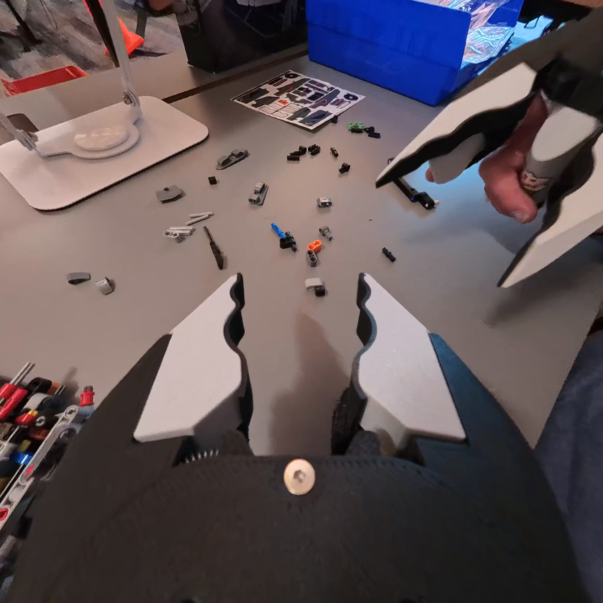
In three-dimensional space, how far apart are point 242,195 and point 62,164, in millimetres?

About 223 mm apart.

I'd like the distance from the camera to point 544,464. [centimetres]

It's roughly 16.3 cm from the lens.

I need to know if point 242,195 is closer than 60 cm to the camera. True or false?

true

